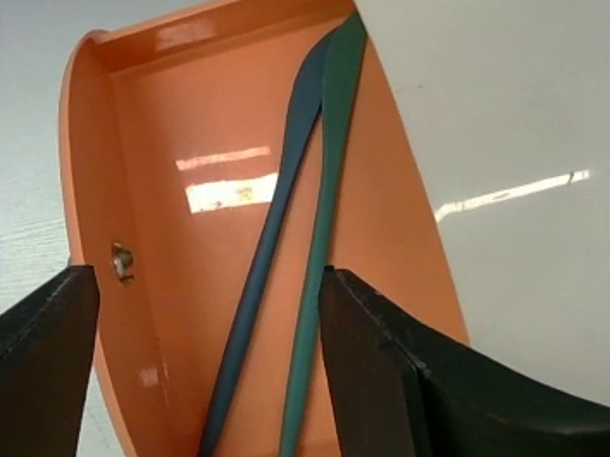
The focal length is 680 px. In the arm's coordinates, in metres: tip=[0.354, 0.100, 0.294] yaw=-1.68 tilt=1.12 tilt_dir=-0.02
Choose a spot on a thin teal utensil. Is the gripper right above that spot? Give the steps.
Thin teal utensil: at (350, 42)
Where the gripper would land: (265, 317)
Gap right in the picture: about 0.039 m
Gap up in the picture: about 0.107 m
Picture right, in the arm's axes = (cos(yaw), sin(yaw)) = (cos(-1.68), sin(-1.68)) = (-0.109, -0.994)
Picture up, in the arm's axes = (-sin(yaw), cos(yaw)) = (0.994, -0.109)
Move = gap right * picture right + gap up * picture up = 0.039 * (-0.109, -0.994) + 0.107 * (0.994, -0.109) = (0.102, -0.050) m
Goal = tip + move = (0.354, 0.100) + (0.102, -0.050) = (0.456, 0.050) m
Length of the move = sqrt(0.102^2 + (-0.050)^2) = 0.114 m
Lined up (within 0.02 m)? 0.114 >= 0.02, so no
